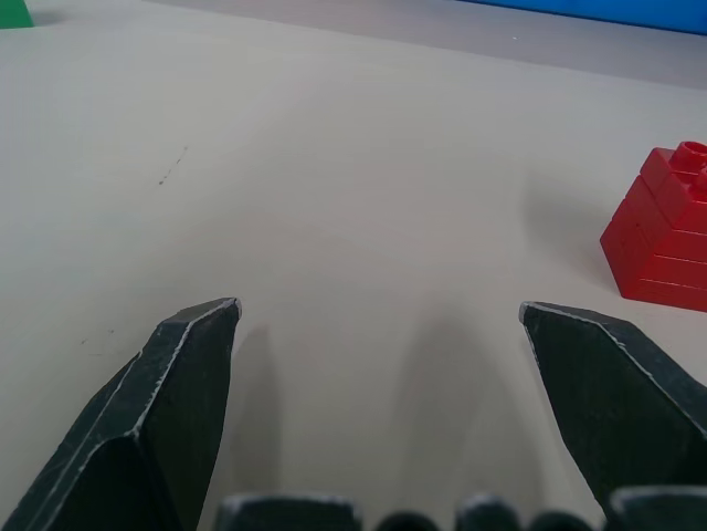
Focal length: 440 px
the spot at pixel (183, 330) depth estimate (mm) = 73
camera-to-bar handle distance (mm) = bar handle not found
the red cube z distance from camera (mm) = 126
